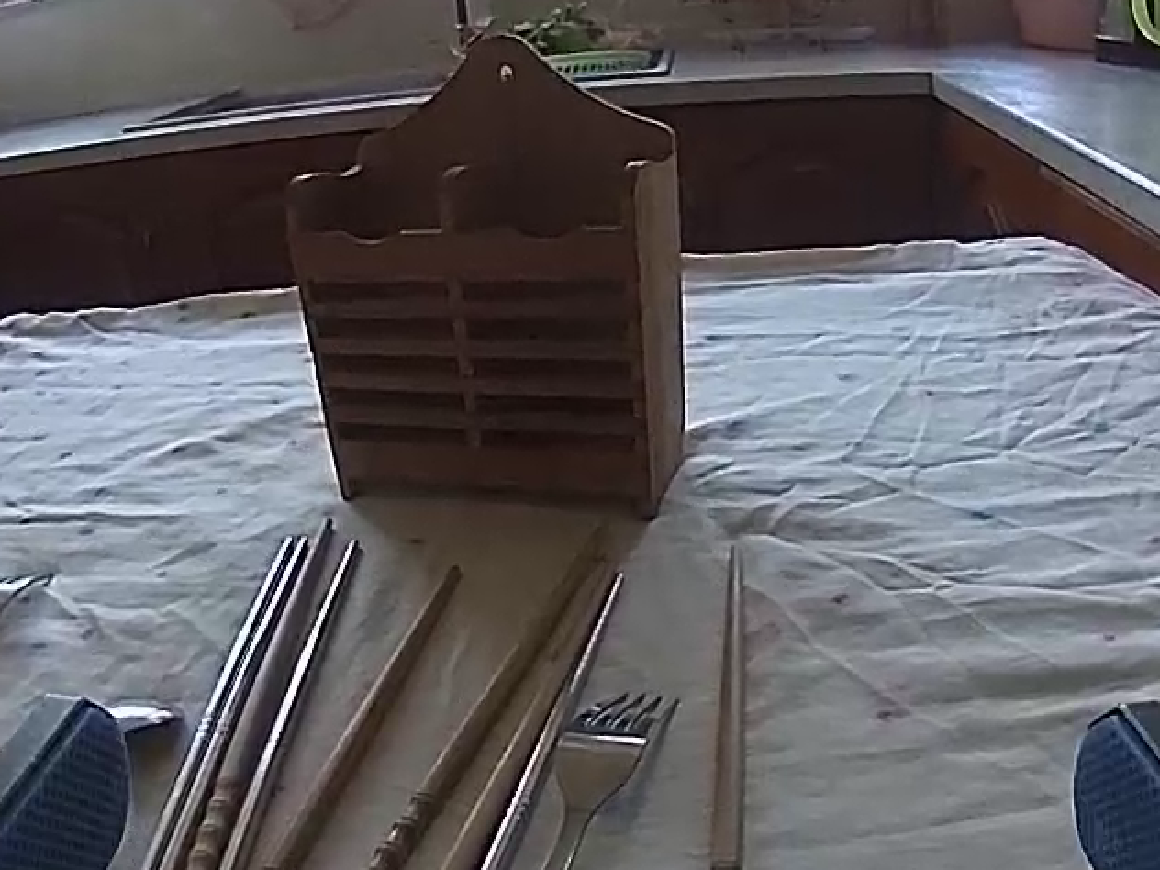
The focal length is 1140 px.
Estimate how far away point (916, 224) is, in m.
1.454
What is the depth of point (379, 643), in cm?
37.3
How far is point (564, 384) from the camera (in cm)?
43.8
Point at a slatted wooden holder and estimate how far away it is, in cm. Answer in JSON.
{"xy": [487, 281], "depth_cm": 43.1}
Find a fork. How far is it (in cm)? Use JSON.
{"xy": [599, 753], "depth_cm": 30.9}
